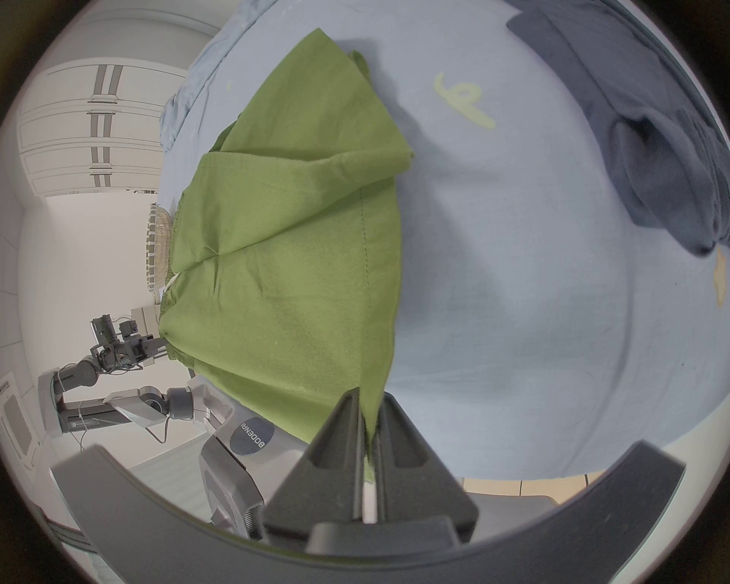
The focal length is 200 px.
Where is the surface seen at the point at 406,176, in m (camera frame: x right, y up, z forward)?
(0.024, 0.065, 0.099)

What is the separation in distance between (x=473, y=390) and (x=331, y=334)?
90 millimetres

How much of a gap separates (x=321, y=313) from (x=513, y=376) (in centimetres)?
11.7

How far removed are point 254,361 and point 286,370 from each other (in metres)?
0.042

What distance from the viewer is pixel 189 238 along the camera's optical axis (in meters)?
0.188

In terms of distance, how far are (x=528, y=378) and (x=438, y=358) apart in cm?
5.1

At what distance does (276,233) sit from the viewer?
0.138m

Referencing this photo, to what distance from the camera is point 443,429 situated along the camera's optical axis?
10.5cm

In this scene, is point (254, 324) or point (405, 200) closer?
point (405, 200)

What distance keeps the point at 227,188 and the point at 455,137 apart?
0.187 meters

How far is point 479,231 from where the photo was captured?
8.6 centimetres

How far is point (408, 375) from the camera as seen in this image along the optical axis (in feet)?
0.372

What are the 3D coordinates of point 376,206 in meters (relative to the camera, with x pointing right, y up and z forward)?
(0.006, 0.046, 0.101)

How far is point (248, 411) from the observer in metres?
0.282

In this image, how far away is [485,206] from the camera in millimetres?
82

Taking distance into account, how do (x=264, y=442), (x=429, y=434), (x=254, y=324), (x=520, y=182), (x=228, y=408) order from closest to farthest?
(x=520, y=182), (x=429, y=434), (x=254, y=324), (x=264, y=442), (x=228, y=408)

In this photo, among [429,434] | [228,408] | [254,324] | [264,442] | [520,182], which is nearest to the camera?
[520,182]

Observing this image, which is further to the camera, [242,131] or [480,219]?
[242,131]

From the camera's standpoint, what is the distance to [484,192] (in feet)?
0.266

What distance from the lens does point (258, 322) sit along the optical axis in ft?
0.506

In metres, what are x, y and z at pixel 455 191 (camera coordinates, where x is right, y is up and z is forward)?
(0.046, 0.051, 0.088)

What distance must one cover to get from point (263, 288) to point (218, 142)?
0.192m

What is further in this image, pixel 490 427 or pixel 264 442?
pixel 264 442
